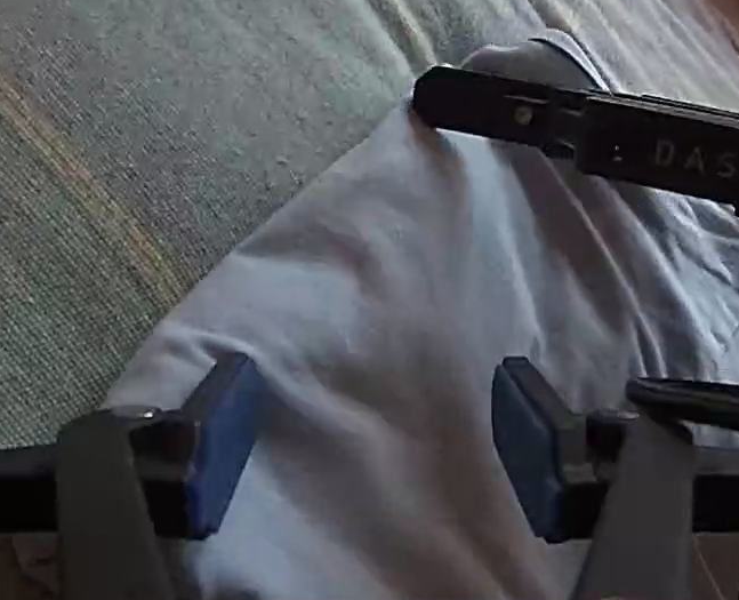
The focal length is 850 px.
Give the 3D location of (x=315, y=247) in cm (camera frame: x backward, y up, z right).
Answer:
(-20.2, 1.2, -1.3)

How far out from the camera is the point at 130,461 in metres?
0.092

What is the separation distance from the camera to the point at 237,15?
0.224 metres

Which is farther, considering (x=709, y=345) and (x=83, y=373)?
(x=709, y=345)

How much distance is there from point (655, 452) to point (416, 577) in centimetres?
9.0

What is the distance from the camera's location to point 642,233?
0.281 m

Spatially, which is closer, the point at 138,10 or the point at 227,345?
the point at 227,345

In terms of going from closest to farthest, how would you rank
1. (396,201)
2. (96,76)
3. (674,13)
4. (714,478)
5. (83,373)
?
(714,478) < (83,373) < (96,76) < (396,201) < (674,13)

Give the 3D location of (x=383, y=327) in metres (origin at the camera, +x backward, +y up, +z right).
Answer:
(-0.200, -0.006, 0.003)

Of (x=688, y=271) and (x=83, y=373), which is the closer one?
(x=83, y=373)

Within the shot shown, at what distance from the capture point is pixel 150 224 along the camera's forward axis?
184mm

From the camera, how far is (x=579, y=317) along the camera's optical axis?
24.9 cm

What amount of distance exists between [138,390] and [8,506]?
0.071 m

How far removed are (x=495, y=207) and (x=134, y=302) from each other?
114mm

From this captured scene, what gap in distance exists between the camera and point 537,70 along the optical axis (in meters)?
0.282

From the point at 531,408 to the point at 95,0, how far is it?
14.9 centimetres

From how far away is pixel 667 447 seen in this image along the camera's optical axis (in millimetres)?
94

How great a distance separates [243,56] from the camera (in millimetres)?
221

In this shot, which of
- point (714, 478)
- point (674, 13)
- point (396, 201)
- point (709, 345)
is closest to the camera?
point (714, 478)

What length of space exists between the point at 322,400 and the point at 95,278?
0.177ft

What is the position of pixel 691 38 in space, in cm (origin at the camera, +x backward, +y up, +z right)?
(-45.7, 14.9, 19.0)

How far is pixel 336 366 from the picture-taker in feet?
0.616

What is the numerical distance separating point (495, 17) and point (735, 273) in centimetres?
14.2
